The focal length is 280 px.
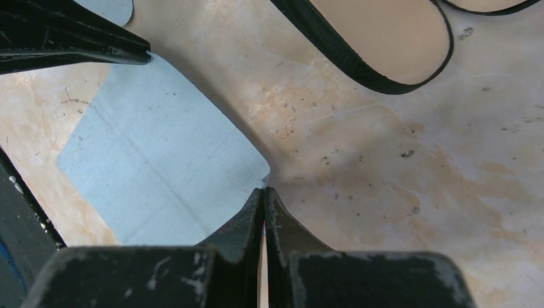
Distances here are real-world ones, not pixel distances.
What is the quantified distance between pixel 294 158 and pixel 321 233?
0.046 meters

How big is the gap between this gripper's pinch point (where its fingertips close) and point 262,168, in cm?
1.5

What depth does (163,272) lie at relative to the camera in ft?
0.103

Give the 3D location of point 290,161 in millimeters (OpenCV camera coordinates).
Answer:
(10, 3, 154)

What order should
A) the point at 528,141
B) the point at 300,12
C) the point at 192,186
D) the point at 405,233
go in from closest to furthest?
1. the point at 300,12
2. the point at 528,141
3. the point at 405,233
4. the point at 192,186

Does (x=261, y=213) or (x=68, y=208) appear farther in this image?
(x=68, y=208)

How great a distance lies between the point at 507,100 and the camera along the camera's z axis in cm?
11.8

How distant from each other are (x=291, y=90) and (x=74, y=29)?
3.85 inches

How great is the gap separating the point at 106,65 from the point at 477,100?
208mm

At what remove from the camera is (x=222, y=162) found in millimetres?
164

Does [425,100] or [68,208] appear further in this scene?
[68,208]

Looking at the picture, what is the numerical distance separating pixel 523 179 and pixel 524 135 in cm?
2.0

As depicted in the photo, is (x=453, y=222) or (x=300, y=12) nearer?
(x=300, y=12)

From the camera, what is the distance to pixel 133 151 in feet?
0.601

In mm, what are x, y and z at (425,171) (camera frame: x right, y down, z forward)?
(75, 8, 134)

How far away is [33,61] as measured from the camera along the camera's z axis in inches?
5.12

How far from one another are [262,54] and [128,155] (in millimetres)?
113

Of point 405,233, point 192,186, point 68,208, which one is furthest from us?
point 68,208

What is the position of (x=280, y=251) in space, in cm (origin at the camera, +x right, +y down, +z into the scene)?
(0.2, 2.4, 7.0)

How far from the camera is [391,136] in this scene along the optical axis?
135mm

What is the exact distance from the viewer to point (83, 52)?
115 millimetres

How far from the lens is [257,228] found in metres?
0.090

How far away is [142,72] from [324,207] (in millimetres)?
133

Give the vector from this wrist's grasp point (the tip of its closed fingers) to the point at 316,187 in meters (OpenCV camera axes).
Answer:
(0.028, -0.003, 0.003)

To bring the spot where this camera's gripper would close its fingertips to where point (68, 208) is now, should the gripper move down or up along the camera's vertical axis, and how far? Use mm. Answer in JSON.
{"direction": "down", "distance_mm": 21}

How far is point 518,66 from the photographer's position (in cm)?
11.5

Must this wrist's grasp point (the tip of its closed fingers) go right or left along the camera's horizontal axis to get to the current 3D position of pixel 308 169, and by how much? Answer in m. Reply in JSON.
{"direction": "right", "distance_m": 0.024}
